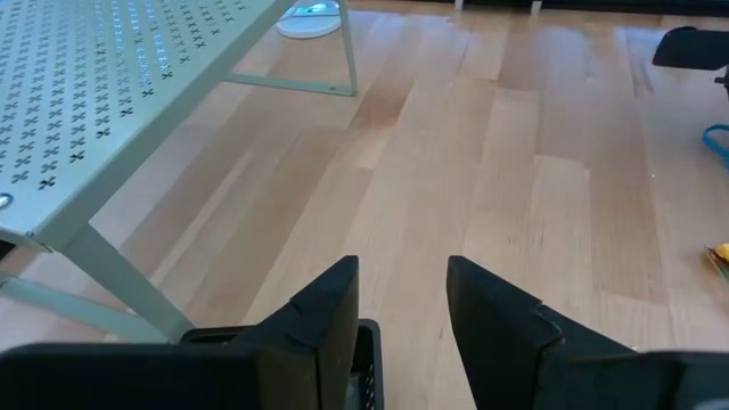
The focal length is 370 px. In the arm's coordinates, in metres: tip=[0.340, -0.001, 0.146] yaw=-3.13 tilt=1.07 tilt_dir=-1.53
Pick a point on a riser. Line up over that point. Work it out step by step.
Riser: pixel (127, 80)
Where the gripper would land: (400, 404)
Error right in the picture ~ -0.141 m
Error up in the picture ~ 0.126 m
Picture right, in the arm's axes = (cos(yaw), sin(yaw)) = (cos(-3.13), sin(-3.13)) = (-1.000, -0.012)
Picture up, in the arm's axes = (-sin(yaw), cos(yaw)) = (0.012, -1.000)
Move = error right * picture right + error up * picture up = -0.141 * (-1.000, -0.012) + 0.126 * (0.012, -1.000) = (0.143, -0.124) m
Target = tip + move = (0.340, -0.001) + (0.143, -0.124) = (0.483, -0.125) m
Length of the move = sqrt(0.143**2 + (-0.124)**2) = 0.189 m
Lined up to begin with (within 0.02 m)? 0.189 >= 0.02, so no
